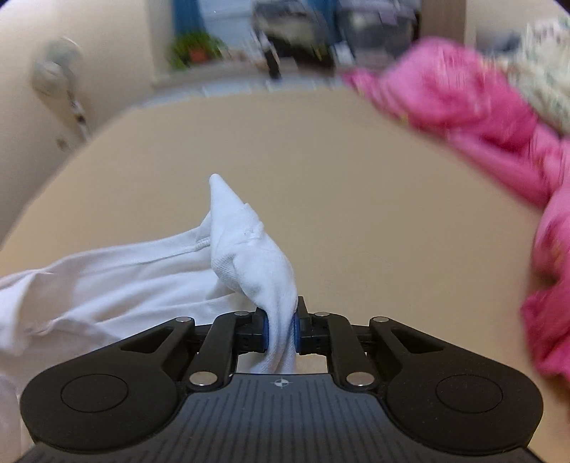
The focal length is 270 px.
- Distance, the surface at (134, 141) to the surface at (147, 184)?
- My estimate is 14.5 in.
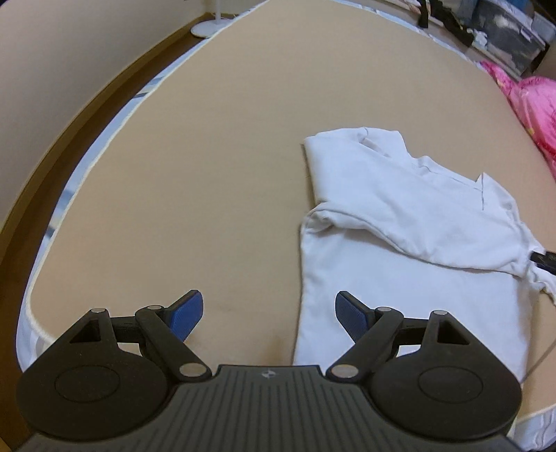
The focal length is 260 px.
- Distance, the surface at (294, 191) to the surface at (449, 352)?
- My estimate is 11.1 in.
